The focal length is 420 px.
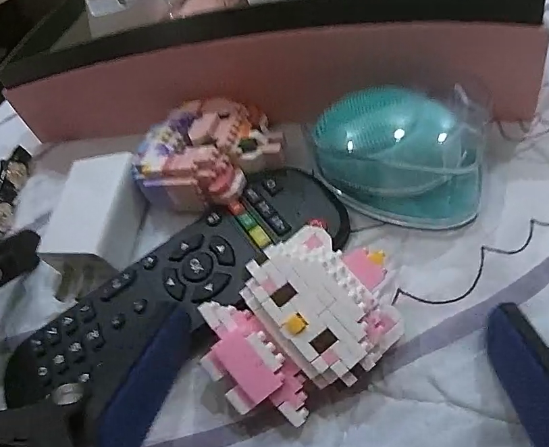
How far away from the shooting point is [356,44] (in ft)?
0.459

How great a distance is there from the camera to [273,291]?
10.8 centimetres

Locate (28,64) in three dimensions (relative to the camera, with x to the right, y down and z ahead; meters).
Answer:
(-0.138, -0.082, 0.187)

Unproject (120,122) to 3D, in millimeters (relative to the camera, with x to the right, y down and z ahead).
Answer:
(-82, -51, 205)

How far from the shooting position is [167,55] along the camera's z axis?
163 millimetres

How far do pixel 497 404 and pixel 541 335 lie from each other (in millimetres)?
25

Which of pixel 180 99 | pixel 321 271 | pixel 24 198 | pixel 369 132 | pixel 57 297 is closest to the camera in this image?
pixel 321 271

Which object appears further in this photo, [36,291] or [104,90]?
[104,90]

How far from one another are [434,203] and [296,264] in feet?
0.183

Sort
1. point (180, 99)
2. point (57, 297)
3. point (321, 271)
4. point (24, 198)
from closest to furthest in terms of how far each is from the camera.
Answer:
point (321, 271) < point (57, 297) < point (180, 99) < point (24, 198)

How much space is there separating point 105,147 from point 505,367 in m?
0.210

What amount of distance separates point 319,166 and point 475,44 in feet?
0.240

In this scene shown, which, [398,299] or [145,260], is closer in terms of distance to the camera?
[398,299]

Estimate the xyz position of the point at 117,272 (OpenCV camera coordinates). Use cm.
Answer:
(-6.3, 2.0, 15.9)

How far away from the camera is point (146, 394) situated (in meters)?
0.091

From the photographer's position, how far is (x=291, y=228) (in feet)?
0.467

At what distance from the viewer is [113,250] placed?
156mm

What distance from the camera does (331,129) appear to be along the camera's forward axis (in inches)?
5.52

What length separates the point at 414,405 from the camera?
0.341 feet

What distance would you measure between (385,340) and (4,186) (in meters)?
0.222

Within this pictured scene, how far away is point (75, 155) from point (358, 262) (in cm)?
17.8

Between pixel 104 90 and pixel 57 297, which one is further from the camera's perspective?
pixel 104 90

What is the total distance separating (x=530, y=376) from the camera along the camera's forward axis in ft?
0.245
